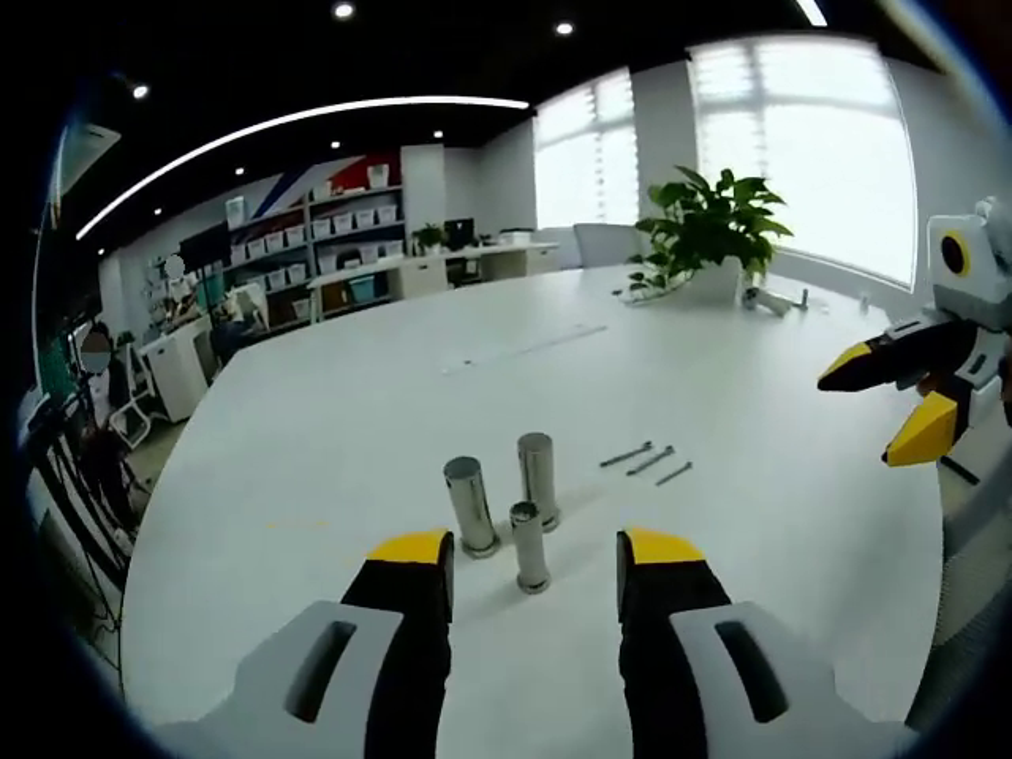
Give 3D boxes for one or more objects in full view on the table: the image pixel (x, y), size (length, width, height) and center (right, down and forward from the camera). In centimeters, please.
- silver metal cylinder: [533, 577], [1.5, 1.2, 6.0], [1.2, 8.6, 15.0] cm
- silver metal cylinder: [464, 478], [2.1, 1.5, 6.4], [-1.9, 7.5, 17.6] cm

